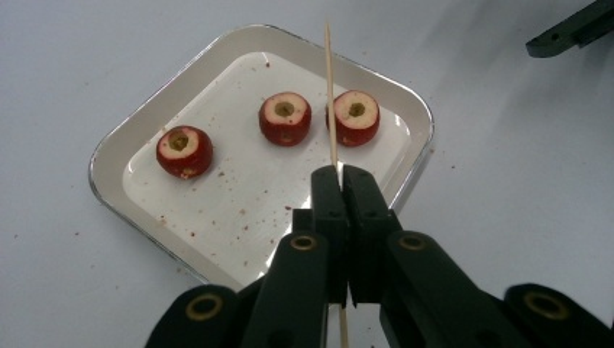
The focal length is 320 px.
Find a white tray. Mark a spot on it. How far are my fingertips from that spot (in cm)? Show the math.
Where the fingertips would meet: at (334, 195), depth: about 11.4 cm
White tray: at (216, 218), depth: about 16.8 cm
Ahead = object depth - fingertip depth = 16.8 - 11.4 = 5.4 cm
Right of the fingertips: about -5.8 cm
Down from the fingertips: about 1.6 cm
Total distance = sqrt(ahead^2 + right^2 + down^2) = sqrt(5.4^2 + (-5.8)^2 + 1.6^2) = 8.1 cm
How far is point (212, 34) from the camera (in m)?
0.238
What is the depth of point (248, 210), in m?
0.169
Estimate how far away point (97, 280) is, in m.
0.156
